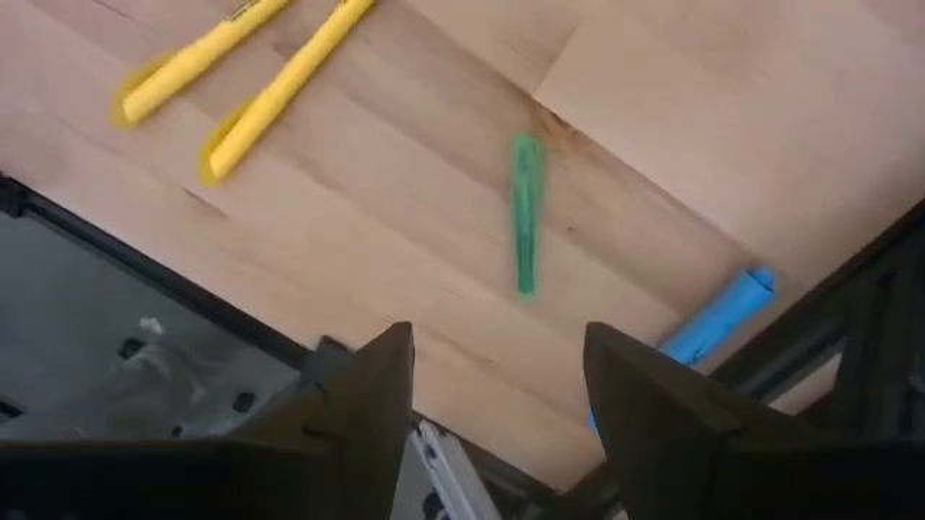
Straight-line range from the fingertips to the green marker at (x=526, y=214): 125mm.
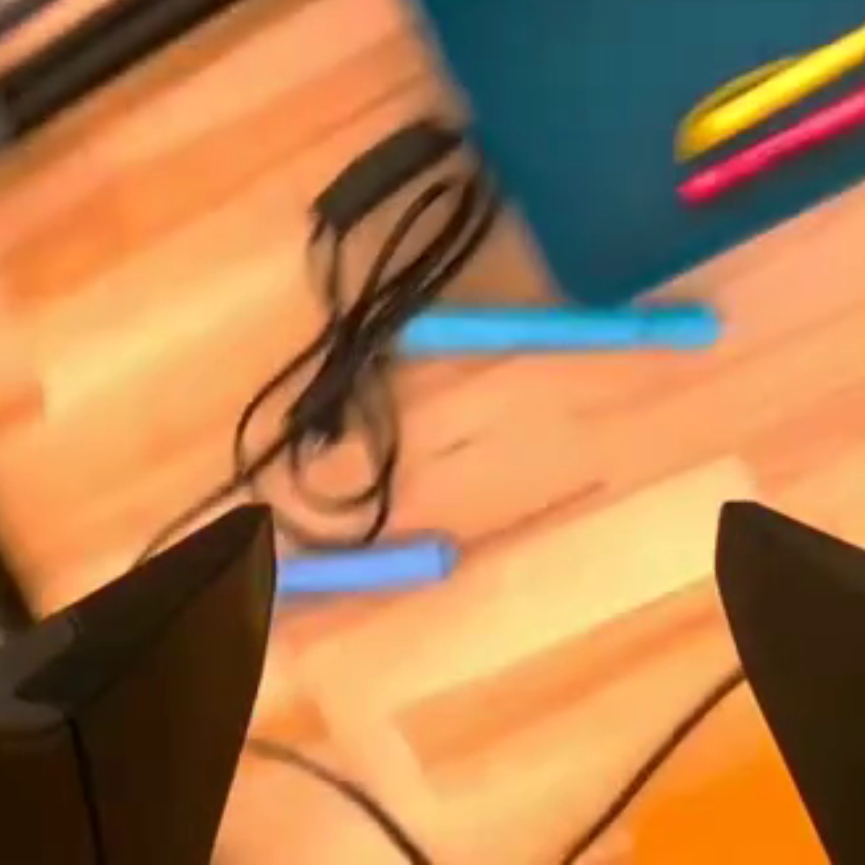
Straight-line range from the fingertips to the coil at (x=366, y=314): 235mm.
